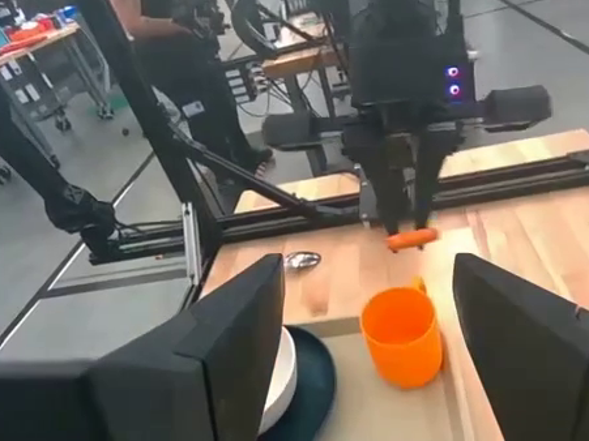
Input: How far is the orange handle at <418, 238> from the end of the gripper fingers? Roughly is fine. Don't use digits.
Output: one hundred ninety-one millimetres
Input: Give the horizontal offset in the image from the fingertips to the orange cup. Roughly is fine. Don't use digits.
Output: right by sixty-eight millimetres
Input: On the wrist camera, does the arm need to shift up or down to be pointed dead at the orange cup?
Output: down
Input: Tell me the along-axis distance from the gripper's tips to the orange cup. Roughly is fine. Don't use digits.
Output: three hundred thirty-six millimetres
